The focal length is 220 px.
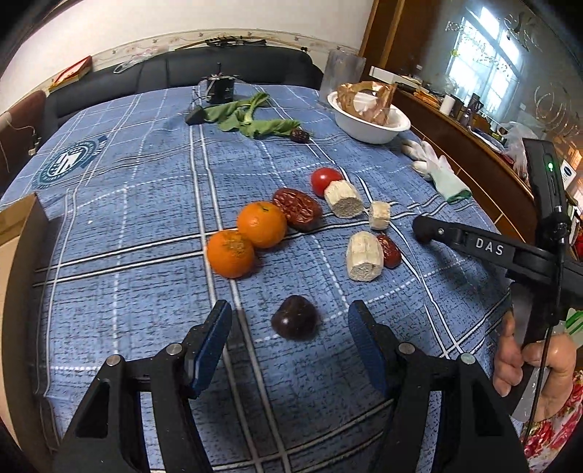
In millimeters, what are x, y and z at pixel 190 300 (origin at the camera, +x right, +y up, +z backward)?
(-63, -35, -129)

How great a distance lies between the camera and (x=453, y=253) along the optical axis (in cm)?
20.3

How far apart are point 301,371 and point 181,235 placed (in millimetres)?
128

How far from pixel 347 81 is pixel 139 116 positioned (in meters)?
0.426

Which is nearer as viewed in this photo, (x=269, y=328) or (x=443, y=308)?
(x=269, y=328)

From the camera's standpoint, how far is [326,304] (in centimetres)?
14.6

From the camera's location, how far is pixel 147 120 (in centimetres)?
29.1

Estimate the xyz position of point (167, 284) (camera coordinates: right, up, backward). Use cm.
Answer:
(-8.2, -2.6, -13.2)

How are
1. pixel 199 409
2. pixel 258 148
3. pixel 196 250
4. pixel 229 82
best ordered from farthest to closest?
pixel 229 82 > pixel 258 148 > pixel 196 250 > pixel 199 409

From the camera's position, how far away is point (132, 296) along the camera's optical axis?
0.120m

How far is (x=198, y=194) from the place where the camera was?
0.188m

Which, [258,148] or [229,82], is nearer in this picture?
[258,148]

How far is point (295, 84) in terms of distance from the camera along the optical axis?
1019 millimetres

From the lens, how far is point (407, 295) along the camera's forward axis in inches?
6.22

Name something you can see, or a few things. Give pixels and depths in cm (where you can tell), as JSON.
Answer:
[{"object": "brown cardboard box", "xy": [18, 218]}, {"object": "small dark round fruit", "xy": [294, 317], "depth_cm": 11.7}, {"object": "blue checked tablecloth", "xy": [146, 204], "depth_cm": 17.1}]

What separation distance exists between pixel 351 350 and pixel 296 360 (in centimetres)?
3.6

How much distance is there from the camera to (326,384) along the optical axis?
0.111m

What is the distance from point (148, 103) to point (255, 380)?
0.553 m
